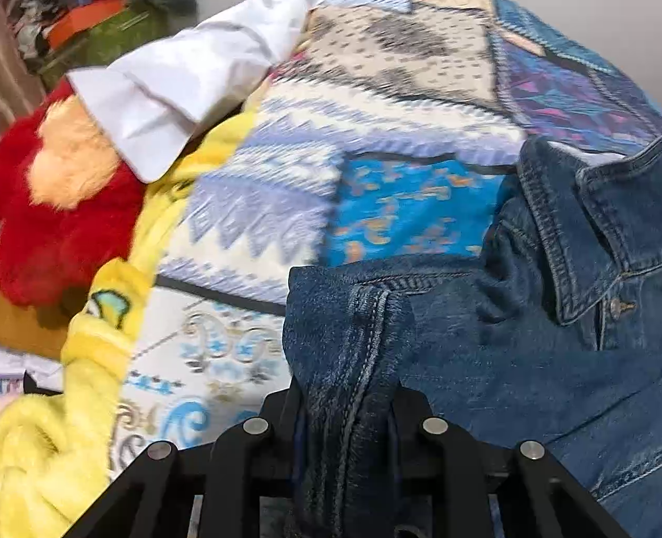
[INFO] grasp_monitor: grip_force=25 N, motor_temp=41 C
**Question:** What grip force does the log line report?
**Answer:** 25 N

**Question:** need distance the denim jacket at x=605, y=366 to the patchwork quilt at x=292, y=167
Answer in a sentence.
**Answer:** A straight line from the denim jacket at x=605, y=366 to the patchwork quilt at x=292, y=167 would be 21.1 cm long.

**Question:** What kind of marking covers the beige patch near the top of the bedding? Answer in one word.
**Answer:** Spots

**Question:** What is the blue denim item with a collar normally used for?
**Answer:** It is worn over the upper body as clothing.

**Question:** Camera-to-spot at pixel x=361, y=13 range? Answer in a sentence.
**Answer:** Along the camera's viewing axis, the spot at pixel x=361, y=13 is 31.4 cm out.

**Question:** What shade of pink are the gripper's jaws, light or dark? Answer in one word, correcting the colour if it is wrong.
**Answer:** Black

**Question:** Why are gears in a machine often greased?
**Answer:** Grease reduces friction and wear between the moving teeth.

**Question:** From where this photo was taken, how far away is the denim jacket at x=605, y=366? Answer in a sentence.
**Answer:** As far as I can tell, the denim jacket at x=605, y=366 is 11.5 cm from the camera.

